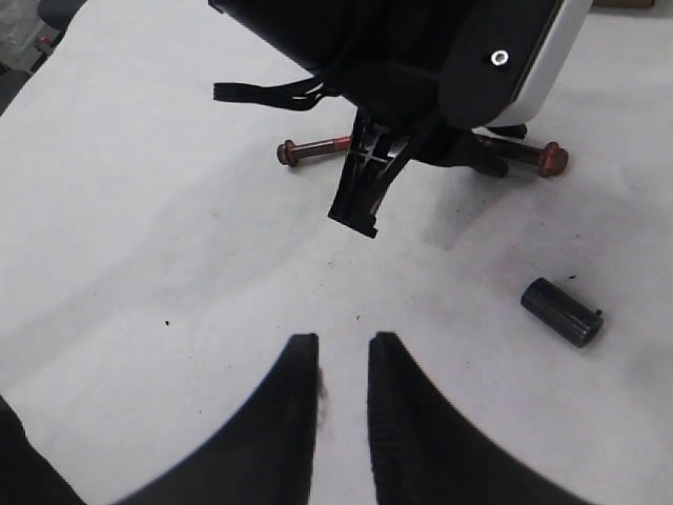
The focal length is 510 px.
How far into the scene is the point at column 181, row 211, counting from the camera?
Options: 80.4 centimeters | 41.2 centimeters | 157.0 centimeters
41.2 centimeters
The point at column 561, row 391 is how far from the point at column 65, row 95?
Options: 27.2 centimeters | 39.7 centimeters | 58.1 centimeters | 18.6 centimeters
58.1 centimeters
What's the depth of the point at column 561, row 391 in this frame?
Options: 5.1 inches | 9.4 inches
9.4 inches
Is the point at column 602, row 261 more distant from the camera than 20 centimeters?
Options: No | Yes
Yes
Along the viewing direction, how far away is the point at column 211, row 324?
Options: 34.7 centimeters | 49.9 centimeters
34.7 centimeters
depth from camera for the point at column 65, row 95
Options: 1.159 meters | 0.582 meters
0.582 meters
